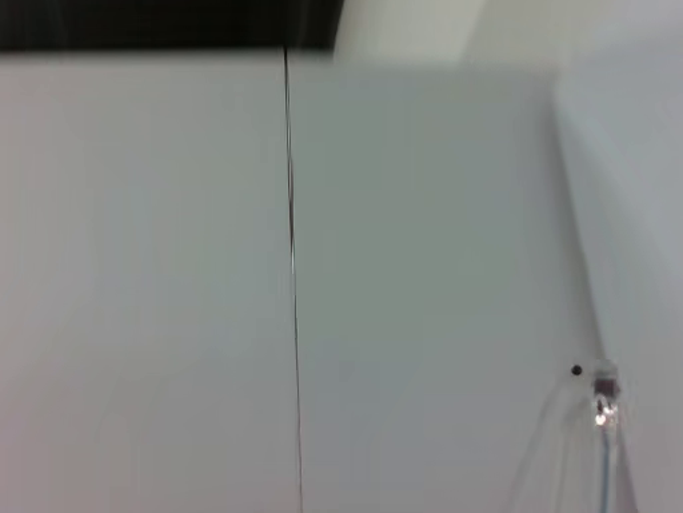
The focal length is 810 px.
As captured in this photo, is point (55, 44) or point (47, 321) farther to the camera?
point (55, 44)

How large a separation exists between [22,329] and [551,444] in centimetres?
61.4

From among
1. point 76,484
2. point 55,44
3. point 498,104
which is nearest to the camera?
point 76,484

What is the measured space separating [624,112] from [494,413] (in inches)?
14.70

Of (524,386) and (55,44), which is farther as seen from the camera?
(55,44)

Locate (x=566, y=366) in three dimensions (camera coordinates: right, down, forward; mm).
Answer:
(269, 131, 971)

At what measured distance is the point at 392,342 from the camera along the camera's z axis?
959mm

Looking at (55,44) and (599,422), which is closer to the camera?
(599,422)

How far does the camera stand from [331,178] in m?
1.034

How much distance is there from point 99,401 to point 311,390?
233mm

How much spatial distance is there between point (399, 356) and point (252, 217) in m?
0.249

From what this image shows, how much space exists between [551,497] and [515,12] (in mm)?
722

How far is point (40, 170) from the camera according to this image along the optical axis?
0.999 m

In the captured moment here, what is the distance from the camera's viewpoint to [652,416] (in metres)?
0.866

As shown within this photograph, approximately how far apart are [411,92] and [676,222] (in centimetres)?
41.9

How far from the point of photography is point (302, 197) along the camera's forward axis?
1.020 meters

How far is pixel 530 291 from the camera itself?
3.293ft

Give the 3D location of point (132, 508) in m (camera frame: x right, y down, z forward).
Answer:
(-0.218, 0.262, 0.859)

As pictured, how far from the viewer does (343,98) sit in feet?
3.549

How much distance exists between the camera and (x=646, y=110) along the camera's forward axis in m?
0.865

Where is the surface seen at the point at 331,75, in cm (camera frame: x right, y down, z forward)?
(-1.4, -24.6, 109.3)

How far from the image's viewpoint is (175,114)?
1.048 metres

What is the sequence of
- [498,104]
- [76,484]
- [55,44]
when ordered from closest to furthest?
[76,484]
[498,104]
[55,44]
